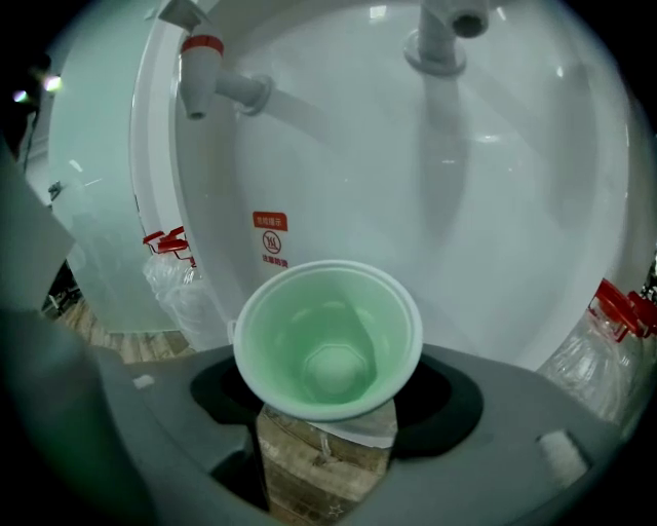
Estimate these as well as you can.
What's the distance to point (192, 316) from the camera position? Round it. The camera is 26 cm from point (192, 316).
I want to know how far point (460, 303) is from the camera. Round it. Estimated at 7 cm.
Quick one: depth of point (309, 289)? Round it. Depth: 10 cm.
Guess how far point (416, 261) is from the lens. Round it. About 8 cm from the camera.
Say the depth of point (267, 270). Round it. Roughly 14 cm from the viewpoint.
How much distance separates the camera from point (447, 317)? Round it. It's about 8 cm away.
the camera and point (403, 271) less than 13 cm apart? Yes.
